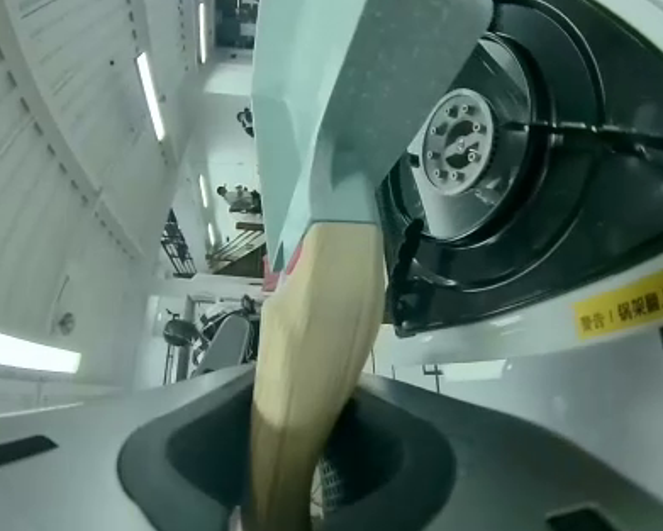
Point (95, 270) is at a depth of 240.2 cm.
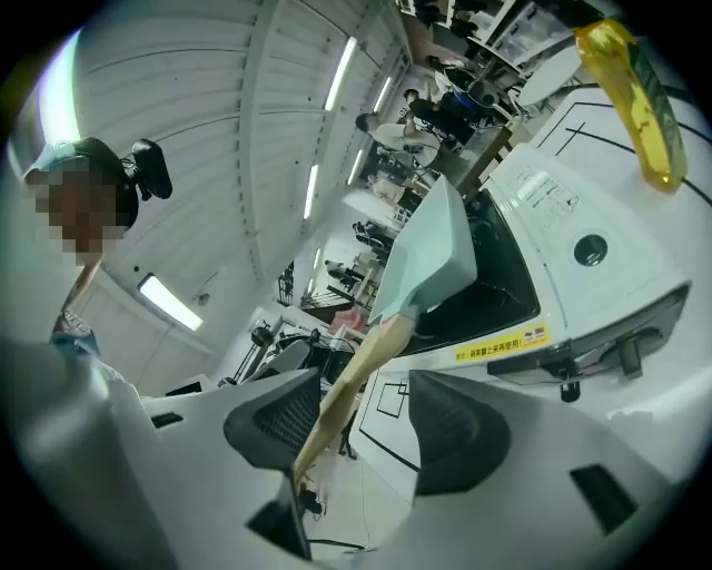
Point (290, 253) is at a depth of 454.5 cm.
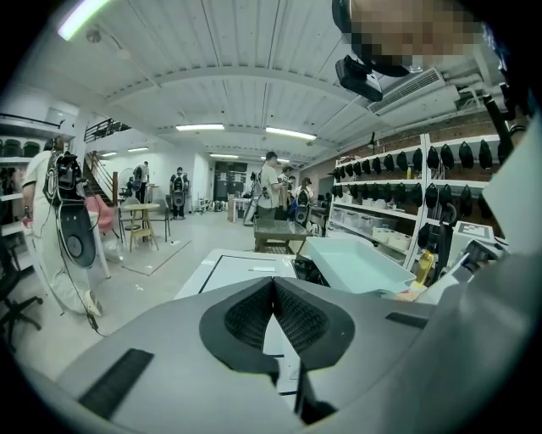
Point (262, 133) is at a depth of 349.2 cm.
